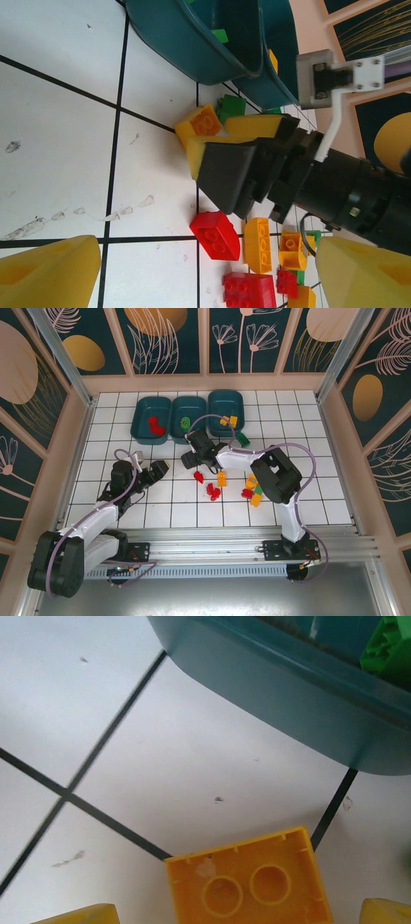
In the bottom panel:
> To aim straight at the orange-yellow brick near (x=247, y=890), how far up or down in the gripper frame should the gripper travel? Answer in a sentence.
In the gripper's frame, the orange-yellow brick near (x=247, y=890) sits relative to its pointing line, up or down, at 0.3cm up.
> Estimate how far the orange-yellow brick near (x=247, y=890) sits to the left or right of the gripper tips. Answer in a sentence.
The left-right offset of the orange-yellow brick near (x=247, y=890) with respect to the end effector is 0.3cm to the right.
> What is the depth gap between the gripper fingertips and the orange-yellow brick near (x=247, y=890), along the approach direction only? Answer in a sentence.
Moving straight along its axis, the tool tip reaches the level of the orange-yellow brick near (x=247, y=890) after 0.9cm.
